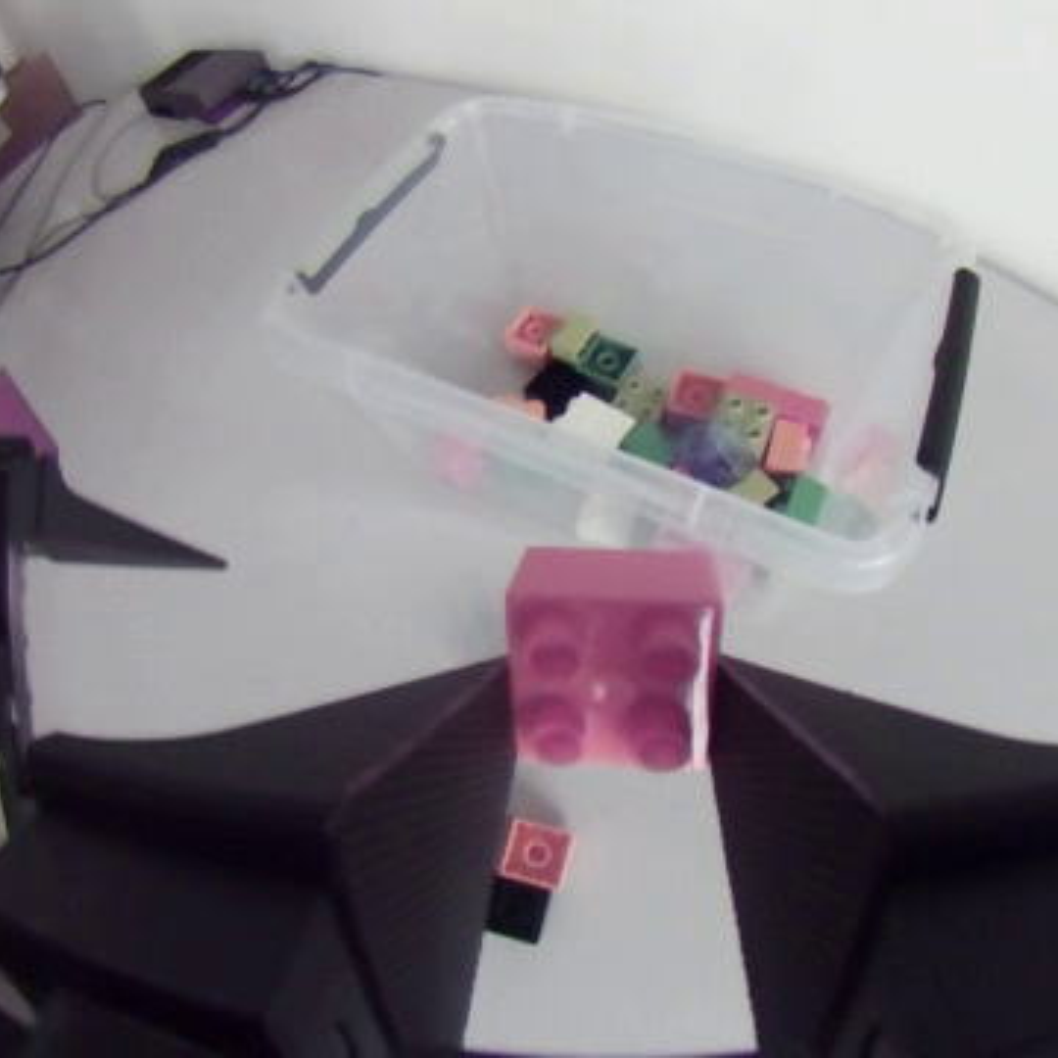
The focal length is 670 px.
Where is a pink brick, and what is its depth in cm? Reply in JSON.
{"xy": [618, 653], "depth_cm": 9.4}
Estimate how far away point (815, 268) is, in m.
0.318
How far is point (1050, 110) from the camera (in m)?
0.347
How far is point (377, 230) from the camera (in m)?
0.307
